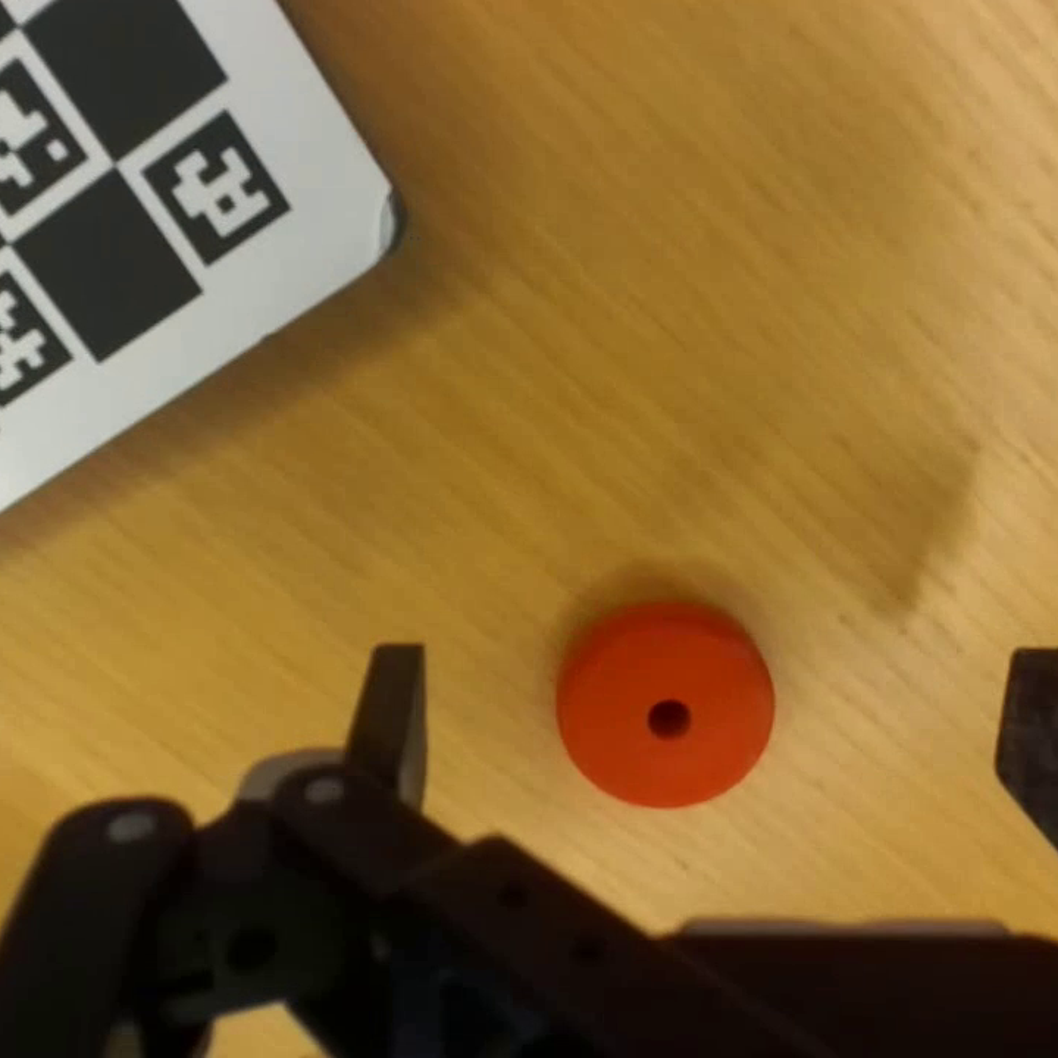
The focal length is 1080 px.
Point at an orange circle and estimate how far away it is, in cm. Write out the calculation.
Location: (663, 688)
Edge pixels: (557, 705), (773, 705)
Apparent size = 773 - 557 = 216 px
True size: about 3.6 cm
Depth = focal length * true size / apparent size = 1080 * 3.6 / 216 = 18.0 cm
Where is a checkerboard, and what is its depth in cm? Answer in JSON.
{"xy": [88, 159], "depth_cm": 14.6}
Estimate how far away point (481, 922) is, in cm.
8.8
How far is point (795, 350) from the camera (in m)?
0.171
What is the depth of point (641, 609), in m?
0.183
